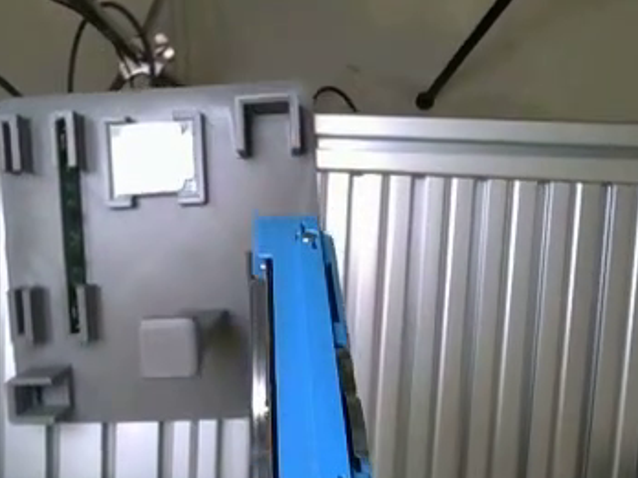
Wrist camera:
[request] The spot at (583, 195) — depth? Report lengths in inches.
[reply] 19.0 in.
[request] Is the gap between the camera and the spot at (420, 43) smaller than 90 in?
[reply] Yep
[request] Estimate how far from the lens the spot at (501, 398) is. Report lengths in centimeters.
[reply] 47.9 cm or so.
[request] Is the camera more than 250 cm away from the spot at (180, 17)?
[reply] Nope
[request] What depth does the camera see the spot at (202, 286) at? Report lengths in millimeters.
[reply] I'd say 467 mm.
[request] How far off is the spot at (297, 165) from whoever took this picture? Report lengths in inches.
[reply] It's 18.5 in away.
